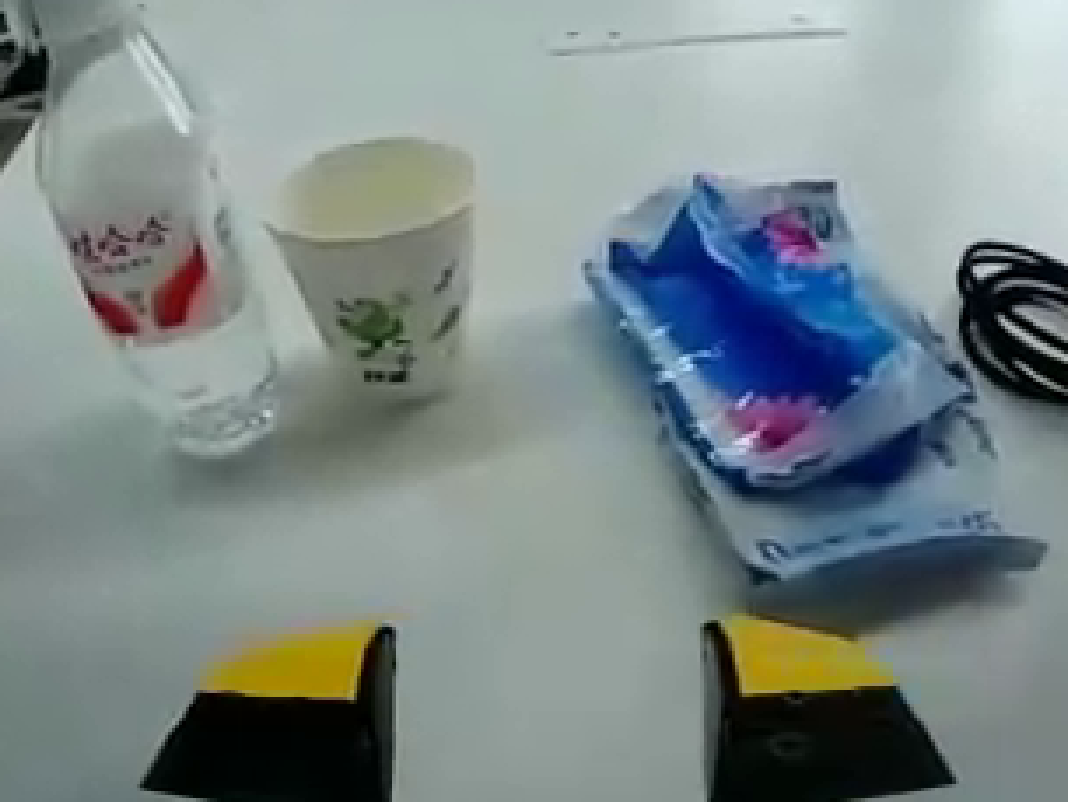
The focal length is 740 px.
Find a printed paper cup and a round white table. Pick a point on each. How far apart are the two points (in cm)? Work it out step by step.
Printed paper cup: pixel (383, 264), depth ~ 22.6 cm
Round white table: pixel (562, 54), depth ~ 56.0 cm
Difference in the image plane ~ 19.5 cm
Depth difference = 56.0 - 22.6 = 33.4 cm
Straight-line distance = sqrt(difference in the image plane**2 + depth difference**2) = sqrt(19.5**2 + 33.4**2) = 38.7 cm
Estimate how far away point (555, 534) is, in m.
0.229
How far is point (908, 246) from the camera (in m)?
0.351
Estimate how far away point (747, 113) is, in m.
0.474
